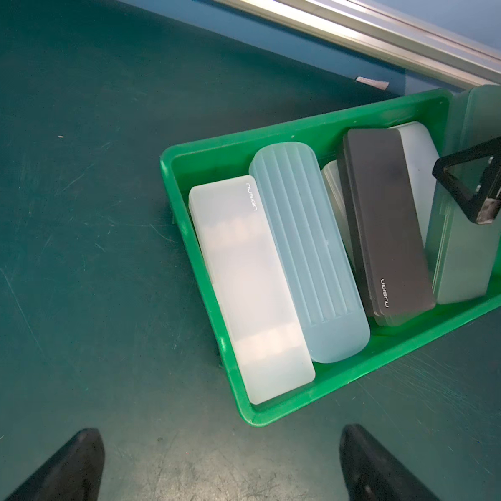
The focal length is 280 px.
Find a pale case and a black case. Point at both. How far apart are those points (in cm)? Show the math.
Pale case: at (421, 169), depth ≈ 33.6 cm
Black case: at (387, 224), depth ≈ 30.4 cm
Difference across the image ≈ 8.8 cm
Depth difference = 33.6 - 30.4 = 3.2 cm
Straight-line distance = sqrt(difference across the image^2 + depth difference^2) = sqrt(8.8^2 + 3.2^2) = 9.4 cm
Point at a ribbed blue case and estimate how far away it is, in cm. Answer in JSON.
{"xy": [304, 259], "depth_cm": 28.1}
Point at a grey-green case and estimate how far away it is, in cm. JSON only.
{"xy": [465, 259], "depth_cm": 30.0}
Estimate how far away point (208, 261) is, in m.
0.255
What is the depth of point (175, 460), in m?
0.271
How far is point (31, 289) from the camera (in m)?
0.269
